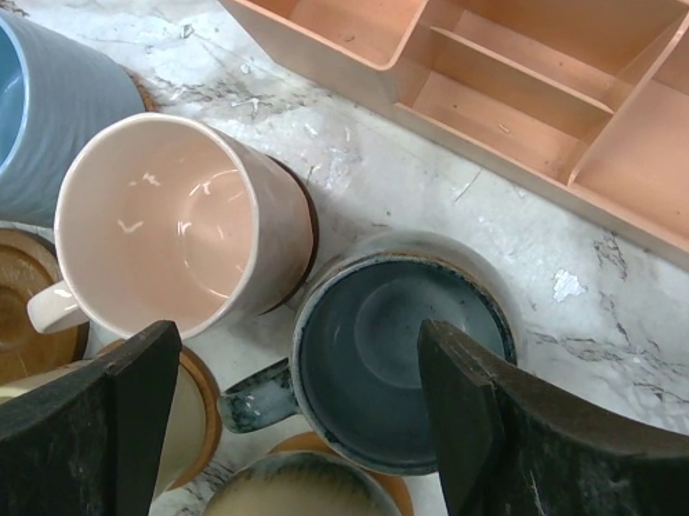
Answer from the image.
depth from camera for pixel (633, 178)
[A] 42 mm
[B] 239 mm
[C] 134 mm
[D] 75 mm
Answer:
B
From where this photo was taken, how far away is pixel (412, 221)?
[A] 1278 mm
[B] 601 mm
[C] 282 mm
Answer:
C
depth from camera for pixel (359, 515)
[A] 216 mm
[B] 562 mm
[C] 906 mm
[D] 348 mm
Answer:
A
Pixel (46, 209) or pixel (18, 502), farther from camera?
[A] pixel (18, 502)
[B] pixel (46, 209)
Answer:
B
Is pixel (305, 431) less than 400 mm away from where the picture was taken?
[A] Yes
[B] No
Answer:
A
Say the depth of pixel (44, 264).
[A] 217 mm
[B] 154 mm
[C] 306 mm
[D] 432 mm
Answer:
C
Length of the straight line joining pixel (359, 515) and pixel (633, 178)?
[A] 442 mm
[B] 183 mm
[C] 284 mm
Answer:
B
